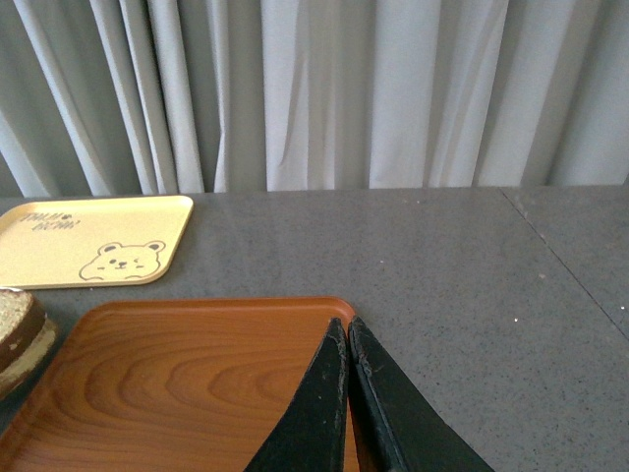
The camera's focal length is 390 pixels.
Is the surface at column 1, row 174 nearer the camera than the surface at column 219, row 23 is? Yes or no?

No

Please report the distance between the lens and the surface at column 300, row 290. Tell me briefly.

The surface at column 300, row 290 sits about 48.2 centimeters away.

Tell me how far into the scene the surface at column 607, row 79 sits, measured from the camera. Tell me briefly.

Estimated at 60.6 centimeters.

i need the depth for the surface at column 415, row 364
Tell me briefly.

Looks like 38.8 centimeters.

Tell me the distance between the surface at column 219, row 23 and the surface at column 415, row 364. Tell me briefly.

Looks like 51.2 centimeters.

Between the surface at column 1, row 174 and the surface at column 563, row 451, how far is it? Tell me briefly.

Roughly 90.3 centimeters in a straight line.

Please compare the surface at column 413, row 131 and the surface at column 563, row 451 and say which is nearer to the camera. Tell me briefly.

The nearer one is the surface at column 563, row 451.

